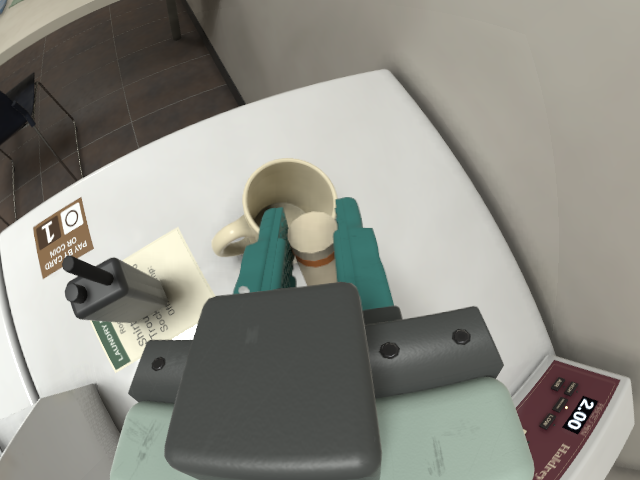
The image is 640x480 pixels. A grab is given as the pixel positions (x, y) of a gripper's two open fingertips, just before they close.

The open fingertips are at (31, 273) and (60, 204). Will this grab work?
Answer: No

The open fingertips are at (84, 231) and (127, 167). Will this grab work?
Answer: No

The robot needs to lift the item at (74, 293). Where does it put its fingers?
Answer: [[58, 326], [98, 236]]

